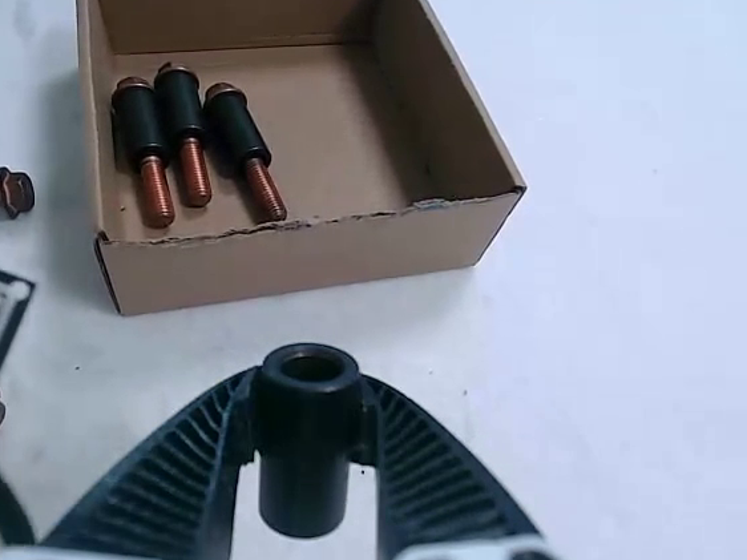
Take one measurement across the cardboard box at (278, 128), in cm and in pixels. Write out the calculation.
Real size: about 15.0 cm
Edges: (83, 145), (486, 111)
Apparent size = sqrt((486 - 83)^2 + (145 - 111)^2) = 404 px
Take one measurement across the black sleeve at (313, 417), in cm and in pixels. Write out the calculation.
Real size: about 4.2 cm
Edges: (313, 343), (313, 536)
Apparent size = 536 - 343 = 193 px
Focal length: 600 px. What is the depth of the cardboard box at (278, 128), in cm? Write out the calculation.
Depth = focal length * real size / apparent size = 600 * 15.0 / 404 = 22.3 cm
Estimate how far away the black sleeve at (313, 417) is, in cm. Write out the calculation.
Depth = focal length * real size / apparent size = 600 * 4.2 / 193 = 13.1 cm
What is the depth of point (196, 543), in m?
0.083
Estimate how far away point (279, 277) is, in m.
0.226
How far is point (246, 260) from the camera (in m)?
0.209
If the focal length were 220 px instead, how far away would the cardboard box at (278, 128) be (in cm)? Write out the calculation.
Depth = focal length * real size / apparent size = 220 * 15.0 / 404 = 8.2 cm
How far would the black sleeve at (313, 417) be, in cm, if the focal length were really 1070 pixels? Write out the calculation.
Depth = focal length * real size / apparent size = 1070 * 4.2 / 193 = 23.3 cm
